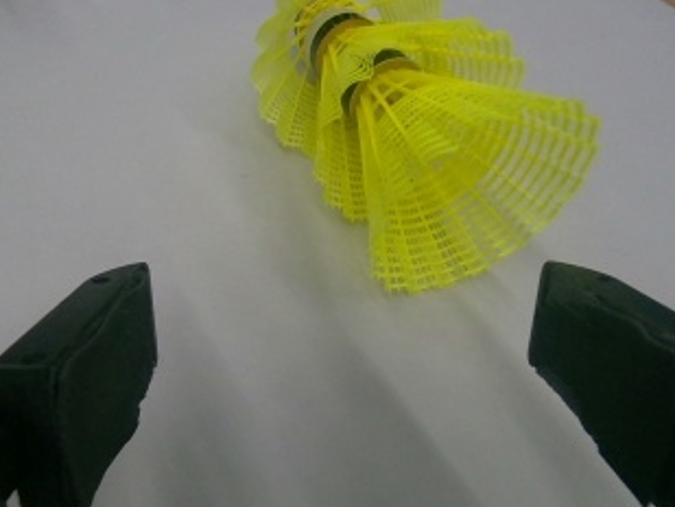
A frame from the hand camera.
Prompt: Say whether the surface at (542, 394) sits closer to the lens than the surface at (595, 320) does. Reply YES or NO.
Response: NO

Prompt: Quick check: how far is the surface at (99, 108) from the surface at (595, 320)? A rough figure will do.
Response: Roughly 162 mm.

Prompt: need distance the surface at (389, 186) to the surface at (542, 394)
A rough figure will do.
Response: Just about 71 mm.

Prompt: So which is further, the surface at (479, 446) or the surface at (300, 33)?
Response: I think the surface at (300, 33).

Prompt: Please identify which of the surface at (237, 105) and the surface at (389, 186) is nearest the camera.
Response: The surface at (389, 186) is in front.

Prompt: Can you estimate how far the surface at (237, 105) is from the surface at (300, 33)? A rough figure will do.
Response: About 36 mm apart.

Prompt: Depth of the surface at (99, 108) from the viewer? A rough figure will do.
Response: About 161 mm.

